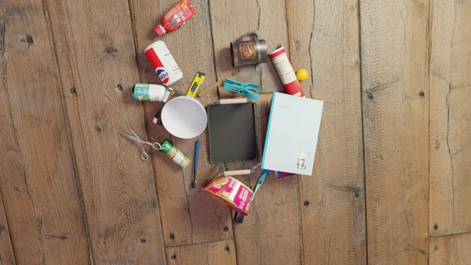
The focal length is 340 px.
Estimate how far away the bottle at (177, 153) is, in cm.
113.2
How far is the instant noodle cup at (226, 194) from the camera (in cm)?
111.6
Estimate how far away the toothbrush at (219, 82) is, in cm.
112.2
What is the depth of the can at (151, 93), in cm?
108.5
